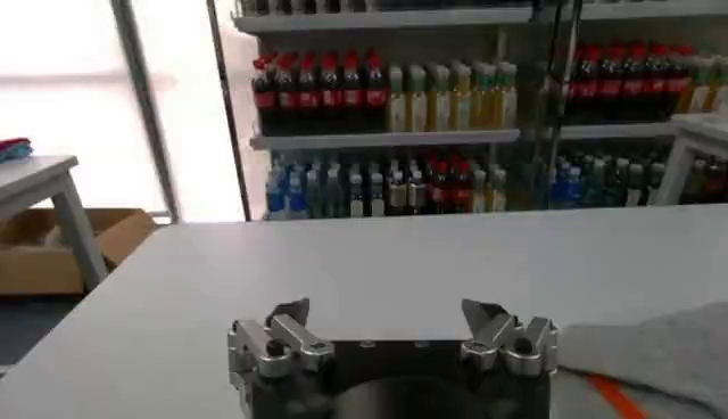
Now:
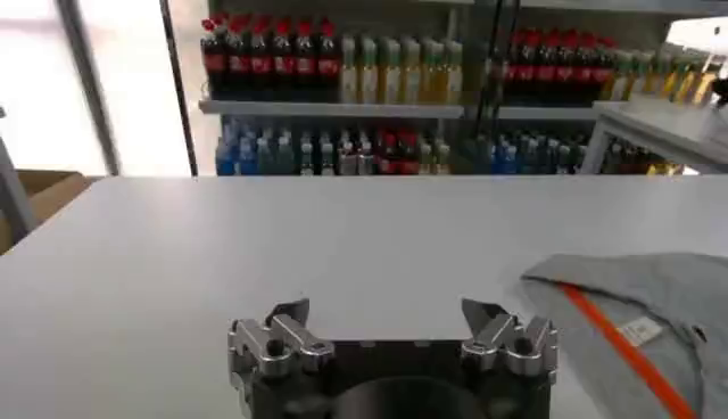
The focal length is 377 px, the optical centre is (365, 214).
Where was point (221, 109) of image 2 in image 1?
[270, 145]
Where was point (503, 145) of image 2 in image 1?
[565, 166]
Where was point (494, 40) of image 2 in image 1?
[552, 57]
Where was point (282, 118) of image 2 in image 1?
[330, 151]
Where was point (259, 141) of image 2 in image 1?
[308, 174]
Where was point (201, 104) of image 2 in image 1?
[252, 140]
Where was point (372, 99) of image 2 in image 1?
[422, 127]
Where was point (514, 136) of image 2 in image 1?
[576, 156]
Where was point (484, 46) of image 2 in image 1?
[540, 64]
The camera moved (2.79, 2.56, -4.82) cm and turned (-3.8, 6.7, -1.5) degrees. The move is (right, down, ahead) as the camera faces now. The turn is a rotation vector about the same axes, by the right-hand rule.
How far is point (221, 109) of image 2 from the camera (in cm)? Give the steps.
Match in image 1: (270, 145)
Lens distortion: small
Without the rotation = (270, 145) rotated by (3.8, -6.7, 1.5) degrees = (222, 112)
Shift in y = 112 − 109 = 3 px, too small to triangulate
Estimated depth ≈ 121.9 cm
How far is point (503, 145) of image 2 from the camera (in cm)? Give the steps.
Match in image 1: (565, 166)
Lens distortion: small
Without the rotation = (565, 166) rotated by (3.8, -6.7, 1.5) degrees = (515, 148)
Shift in x = 515 − 503 = 12 px
Pixels from centre = 515 − 365 = 150 px
Depth = (focal length × move right − pixels from centre × move ahead) / shift = (377 × 2.79 − 150 × (-4.82)) / 12 = (1051.83 − (-723)) / 12 = 1774.83 / 12 = 147.9 cm
